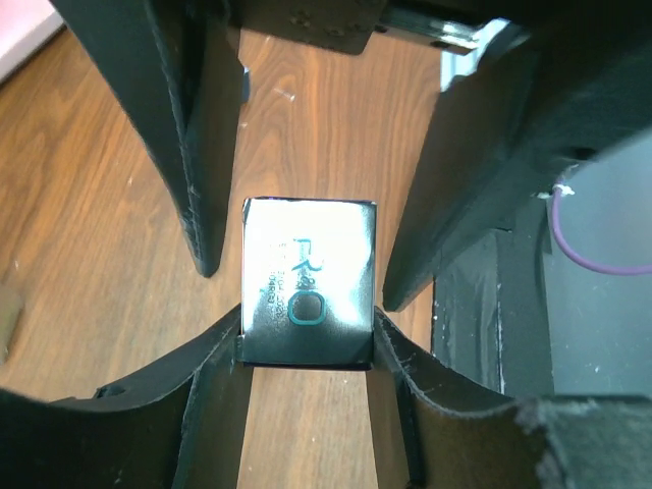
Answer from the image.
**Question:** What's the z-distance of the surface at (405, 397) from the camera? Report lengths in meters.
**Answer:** 0.074 meters.

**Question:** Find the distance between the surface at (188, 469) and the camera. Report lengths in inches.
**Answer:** 2.9 inches.

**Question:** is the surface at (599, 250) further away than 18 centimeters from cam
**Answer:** Yes.

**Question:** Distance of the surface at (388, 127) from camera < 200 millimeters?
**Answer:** No.

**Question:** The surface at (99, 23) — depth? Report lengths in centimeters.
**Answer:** 6.6 centimeters.

